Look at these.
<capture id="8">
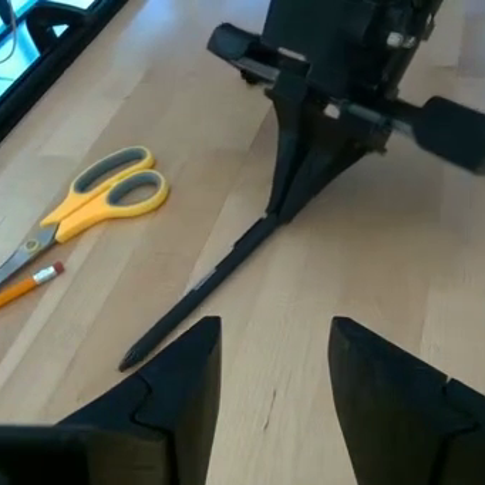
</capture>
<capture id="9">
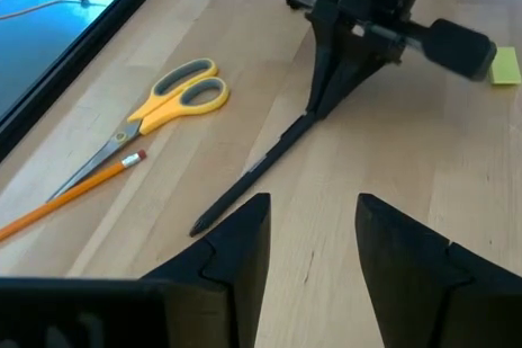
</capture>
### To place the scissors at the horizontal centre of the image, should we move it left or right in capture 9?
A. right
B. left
A. right

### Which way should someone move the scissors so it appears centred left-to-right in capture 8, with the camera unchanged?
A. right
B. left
A. right

